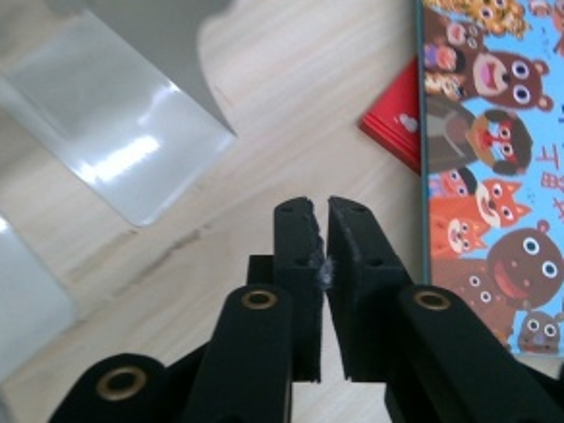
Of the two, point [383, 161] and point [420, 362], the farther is point [383, 161].
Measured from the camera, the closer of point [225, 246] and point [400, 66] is point [225, 246].
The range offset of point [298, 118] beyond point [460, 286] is 51 millimetres.
